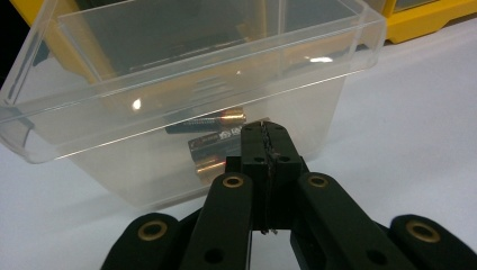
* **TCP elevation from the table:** 4cm
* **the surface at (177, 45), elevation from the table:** 4cm
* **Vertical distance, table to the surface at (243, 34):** 3cm
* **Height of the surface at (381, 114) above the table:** 0cm
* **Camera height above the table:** 13cm
